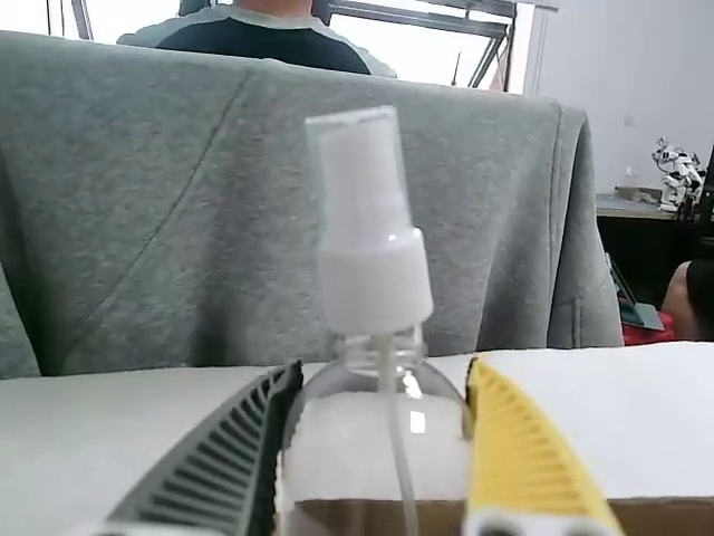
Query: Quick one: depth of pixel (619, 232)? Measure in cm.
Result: Approximately 182.8 cm.
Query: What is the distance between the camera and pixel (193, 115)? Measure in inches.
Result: Approximately 11.1 in.
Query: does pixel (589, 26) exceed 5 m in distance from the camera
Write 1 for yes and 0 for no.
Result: 0
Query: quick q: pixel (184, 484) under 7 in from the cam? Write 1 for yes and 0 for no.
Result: 1
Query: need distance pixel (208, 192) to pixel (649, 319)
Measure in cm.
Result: Approximately 132.6 cm.
